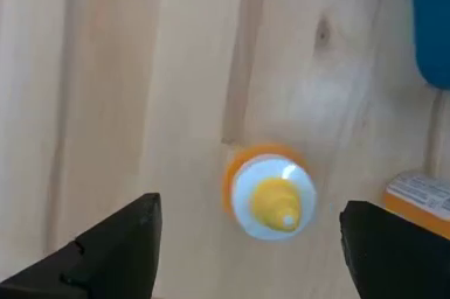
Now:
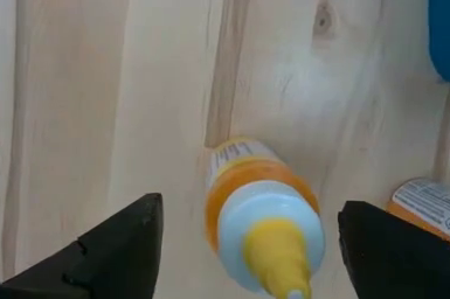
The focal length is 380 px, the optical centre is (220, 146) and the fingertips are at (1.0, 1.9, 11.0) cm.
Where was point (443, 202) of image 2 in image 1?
[427, 188]
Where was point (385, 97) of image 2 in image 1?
[378, 99]
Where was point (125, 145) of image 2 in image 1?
[154, 142]
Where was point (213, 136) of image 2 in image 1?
[229, 133]
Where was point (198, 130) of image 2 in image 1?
[216, 128]
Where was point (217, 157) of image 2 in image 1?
[233, 151]
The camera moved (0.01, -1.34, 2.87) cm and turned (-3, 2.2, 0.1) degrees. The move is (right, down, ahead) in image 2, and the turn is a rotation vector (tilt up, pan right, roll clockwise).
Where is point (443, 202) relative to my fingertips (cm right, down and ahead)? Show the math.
Same point in image 1: (427, 188)
Lens distortion: small
With the camera's turn undone = (427, 188) rotated by (3, -2.2, -0.1) degrees = (408, 167)
Shift in x = 408 - 443 = -35 px
Pixels from centre = 408 - 220 = 188 px
Depth = (focal length × move right - pixels from centre × move ahead) / shift = (380 × 0.01 - 188 × 2.87) / (-35) = (3.8 - 539.56) / (-35) = -535.76 / (-35) = 15.3 cm
Right of the camera = (x - centre x) × depth / focal length = (443 - 220) × 15.3 / 380 = 9.0 cm
Down from the camera = (y - centre y) × depth / focal length = (202 - 146) × 15.3 / 380 = 2.3 cm
Offset = (right, down, depth) - fingertips = (9.0, 2.3, 15.3) - (1.0, 1.9, 11.0) = (8.0, 0.4, 4.3) cm
Would closing now pinch that exact spot? no
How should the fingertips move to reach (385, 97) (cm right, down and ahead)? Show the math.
Same point in image 1: (378, 99)
Lens distortion: small
With the camera's turn undone = (378, 99) rotated by (3, -2.2, -0.1) degrees = (362, 79)
Shift in x = 362 - 385 = -23 px
Pixels from centre = 362 - 220 = 142 px
Depth = (focal length × move right - pixels from centre × move ahead) / shift = (380 × 0.01 - 142 × 2.87) / (-23) = (3.8 - 407.54) / (-23) = -403.74 / (-23) = 17.6 cm
Right of the camera = (x - centre x) × depth / focal length = (385 - 220) × 17.6 / 380 = 7.6 cm
Down from the camera = (y - centre y) × depth / focal length = (97 - 146) × 17.6 / 380 = -2.3 cm
Offset = (right, down, depth) - fingertips = (7.6, -2.3, 17.6) - (1.0, 1.9, 11.0) = (6.6, -4.2, 6.6) cm
Would closing now pinch that exact spot? no
